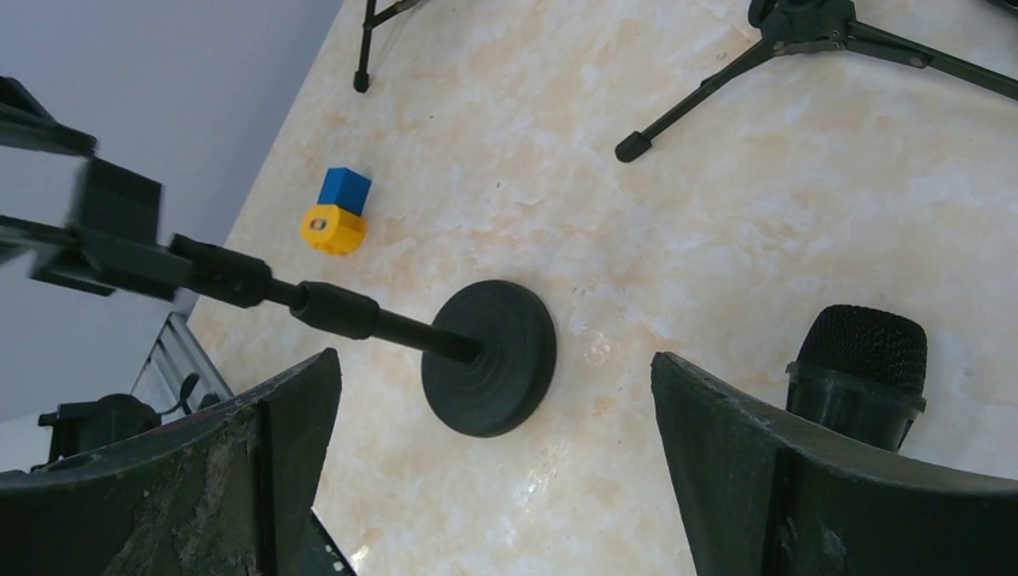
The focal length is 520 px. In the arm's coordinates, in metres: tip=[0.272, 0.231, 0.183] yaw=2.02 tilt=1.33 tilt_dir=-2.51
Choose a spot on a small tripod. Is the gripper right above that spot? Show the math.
Small tripod: pixel (807, 27)
Going straight down, the gripper lands at: (685, 433)
Error right in the picture ≈ 0.102 m
Error up in the picture ≈ 0.188 m
Picture right, in the arm's axes = (cos(yaw), sin(yaw)) = (cos(2.02), sin(2.02)) = (-0.434, 0.901)
Picture up, in the arm's axes = (-sin(yaw), cos(yaw)) = (-0.901, -0.434)
Move = error right × picture right + error up × picture up = 0.102 × (-0.434, 0.901) + 0.188 × (-0.901, -0.434) = (-0.214, 0.010) m
Goal = tip + move = (0.272, 0.231) + (-0.214, 0.010) = (0.058, 0.241) m
Length of the move = √((-0.214)² + 0.010²) = 0.214 m
Lined up (within 0.02 m)? 0.214 ≥ 0.02, so no
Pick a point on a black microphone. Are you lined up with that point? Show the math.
Black microphone: pixel (857, 371)
Going straight down, the gripper lands at: (685, 433)
Error right in the picture ≈ 0.084 m
Error up in the picture ≈ 0.012 m
Picture right, in the arm's axes = (cos(yaw), sin(yaw)) = (cos(2.02), sin(2.02)) = (-0.434, 0.901)
Picture up, in the arm's axes = (-sin(yaw), cos(yaw)) = (-0.901, -0.434)
Move = error right × picture right + error up × picture up = 0.084 × (-0.434, 0.901) + 0.012 × (-0.901, -0.434) = (-0.047, 0.070) m
Goal = tip + move = (0.272, 0.231) + (-0.047, 0.070) = (0.225, 0.301) m
Length of the move = √((-0.047)² + 0.070²) = 0.084 m
Lined up (within 0.02 m)? 0.084 ≥ 0.02, so no
